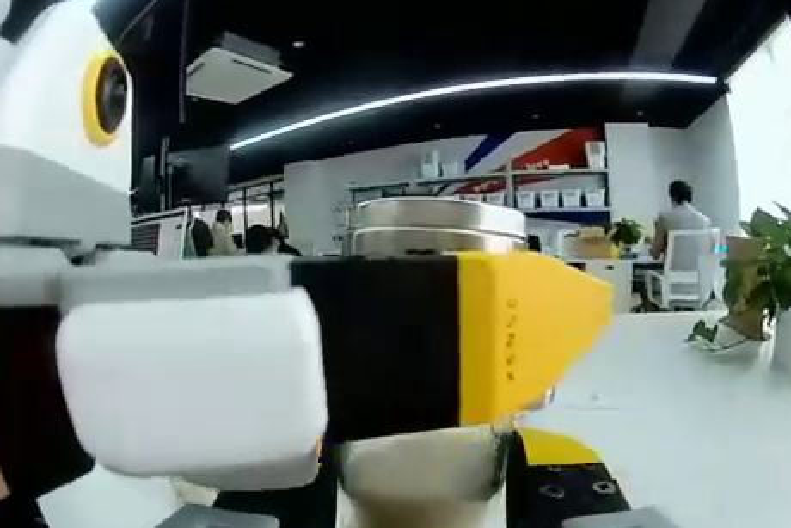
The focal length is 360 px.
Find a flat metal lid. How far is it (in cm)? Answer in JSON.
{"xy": [437, 221], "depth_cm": 8.0}
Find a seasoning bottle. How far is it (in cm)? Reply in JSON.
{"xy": [418, 525], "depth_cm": 8.1}
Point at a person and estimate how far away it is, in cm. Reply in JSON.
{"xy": [681, 221], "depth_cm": 216.4}
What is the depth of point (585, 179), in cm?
455.2
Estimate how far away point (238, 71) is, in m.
2.51
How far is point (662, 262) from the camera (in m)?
2.34
